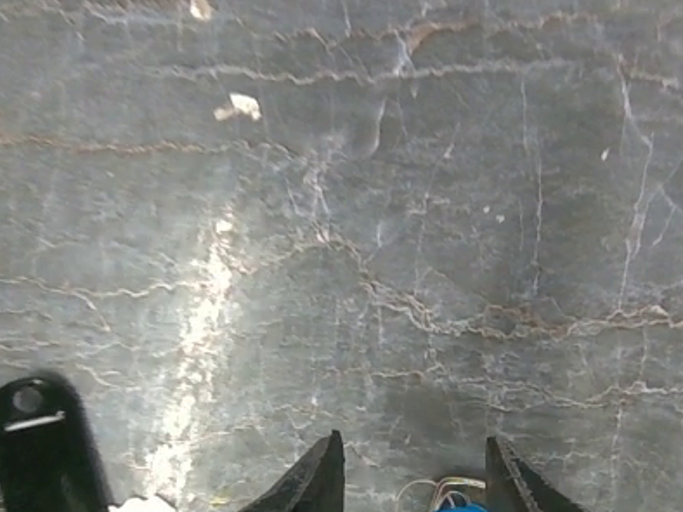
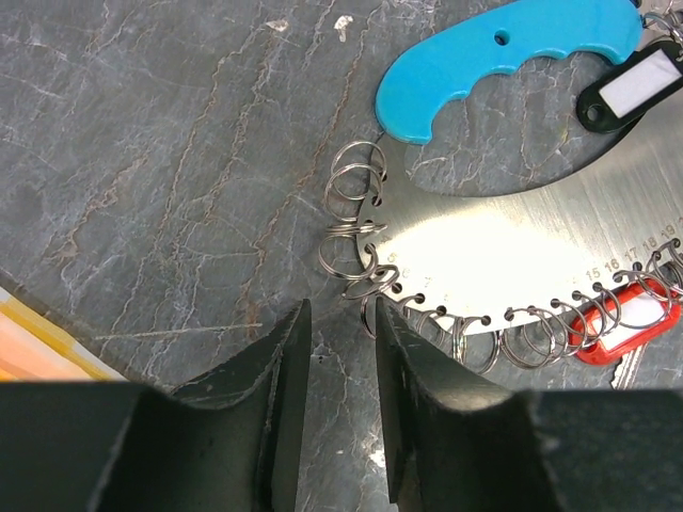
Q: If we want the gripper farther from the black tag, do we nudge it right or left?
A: left
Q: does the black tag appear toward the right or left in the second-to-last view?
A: left
